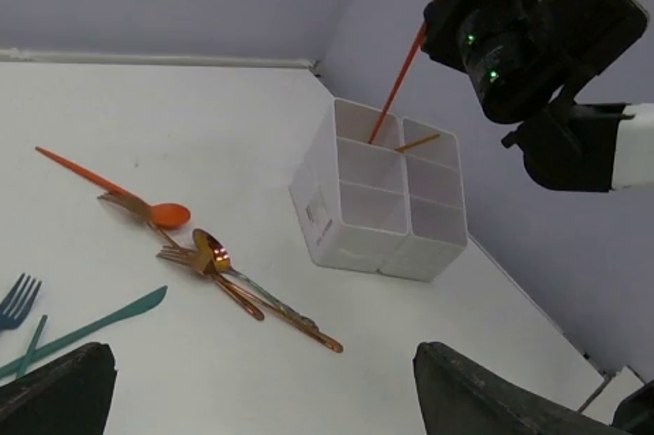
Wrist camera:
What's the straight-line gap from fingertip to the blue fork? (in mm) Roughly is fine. approx. 358 mm
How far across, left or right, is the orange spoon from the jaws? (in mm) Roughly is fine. left 111 mm
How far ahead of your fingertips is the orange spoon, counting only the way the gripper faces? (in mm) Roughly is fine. approx. 335 mm
